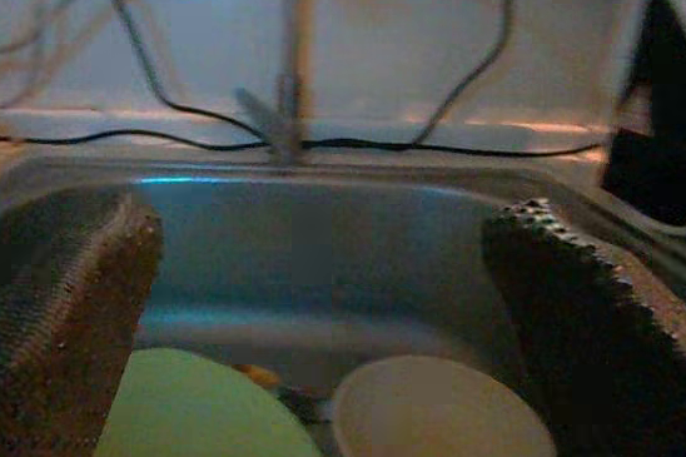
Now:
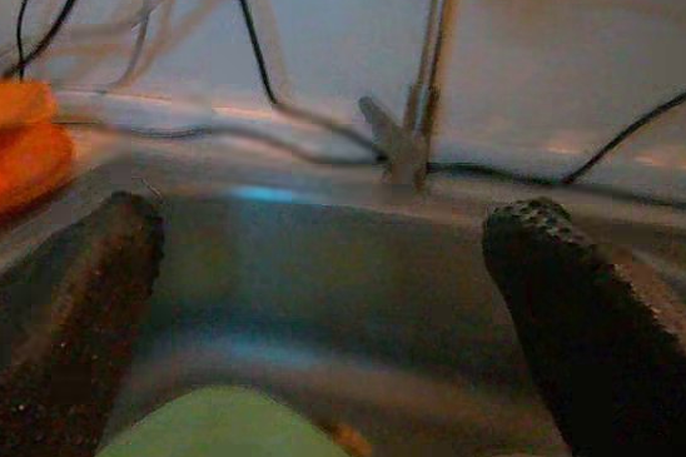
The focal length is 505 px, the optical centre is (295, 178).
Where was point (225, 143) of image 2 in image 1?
[128, 142]
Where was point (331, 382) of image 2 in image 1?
[241, 334]
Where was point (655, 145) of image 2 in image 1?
[477, 109]
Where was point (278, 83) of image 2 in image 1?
[168, 86]
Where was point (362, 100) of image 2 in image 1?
[240, 92]
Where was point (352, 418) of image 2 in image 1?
[261, 359]
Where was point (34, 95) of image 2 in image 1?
out of view
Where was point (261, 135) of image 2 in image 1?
[158, 132]
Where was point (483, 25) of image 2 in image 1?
[333, 23]
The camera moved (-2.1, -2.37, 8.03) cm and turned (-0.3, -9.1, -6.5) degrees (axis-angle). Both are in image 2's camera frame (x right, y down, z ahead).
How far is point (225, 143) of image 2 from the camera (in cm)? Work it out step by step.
In image 1: (128, 142)
Lens distortion: small
With the camera's turn undone = (128, 142) rotated by (0.3, 9.1, 6.5) degrees = (218, 127)
Parallax in y = 127 - 143 = -16 px
Pixels from centre = 127 - 178 = -51 px
Depth = (focal length * move down - pixels from centre * move ahead) / parallax = (505 * (-2.37) - (-51) * 8.03) / (-16) = (-1196.85 - (-409.53)) / (-16) = -787.32 / (-16) = 49.2 cm
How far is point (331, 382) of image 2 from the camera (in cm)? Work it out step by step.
In image 1: (241, 334)
Lens distortion: small
With the camera's turn undone = (241, 334) rotated by (0.3, 9.1, 6.5) degrees = (304, 328)
Parallax in y = 328 - 382 = -54 px
Pixels from centre = 328 - 178 = 150 px
Depth = (focal length * move down - pixels from centre * move ahead) / parallax = (505 * (-2.37) - 150 * 8.03) / (-54) = (-1196.85 - 1204.5) / (-54) = -2401.35 / (-54) = 44.5 cm
